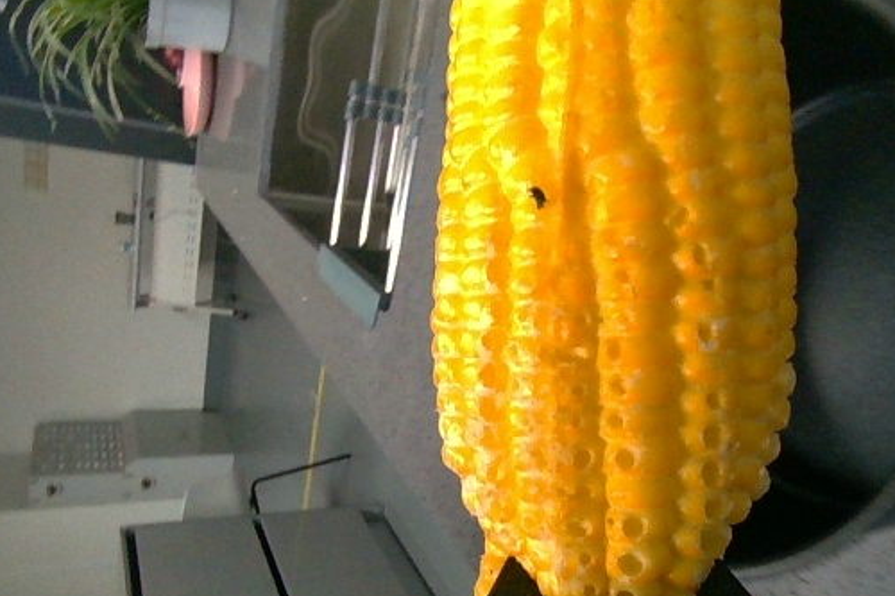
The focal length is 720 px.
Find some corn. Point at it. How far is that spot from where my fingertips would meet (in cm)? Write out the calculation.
Where the fingertips would meet: pixel (583, 534), depth ~ 10.0 cm
Corn: pixel (616, 312), depth ~ 7.7 cm
Forward = object depth - fingertip depth = 7.7 - 10.0 = -2.3 cm
Right of the fingertips ~ 0.2 cm
Down from the fingertips ~ -2.9 cm
Distance = sqrt(forward**2 + right**2 + down**2) = sqrt((-2.3)**2 + 0.2**2 + (-2.9)**2) = 3.7 cm
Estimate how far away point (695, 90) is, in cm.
7.8
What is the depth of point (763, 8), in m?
0.083
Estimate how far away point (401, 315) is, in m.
0.583
